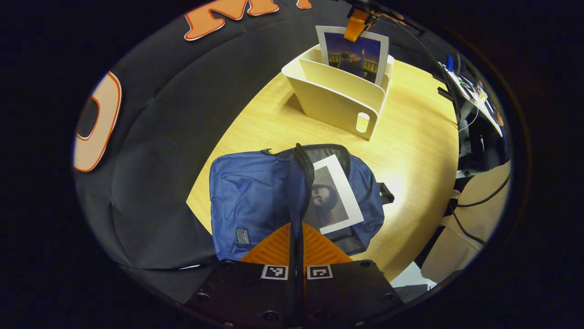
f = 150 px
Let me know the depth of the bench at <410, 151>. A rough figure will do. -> roughly 30 centimeters
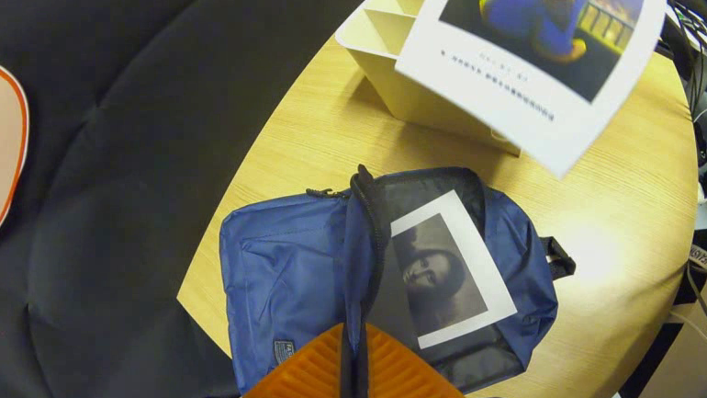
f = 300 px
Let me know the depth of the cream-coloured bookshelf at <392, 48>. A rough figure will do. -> roughly 39 centimeters
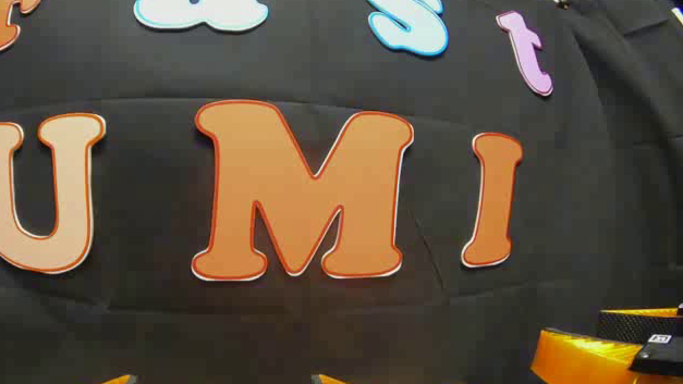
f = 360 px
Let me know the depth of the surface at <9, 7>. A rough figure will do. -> roughly 38 centimeters
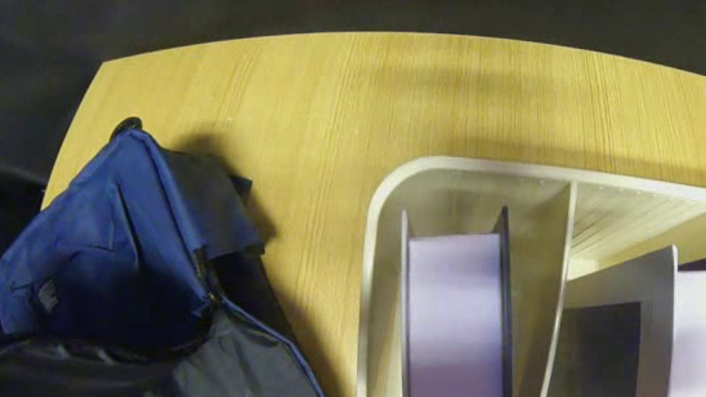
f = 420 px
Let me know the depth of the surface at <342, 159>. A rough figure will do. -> roughly 39 centimeters
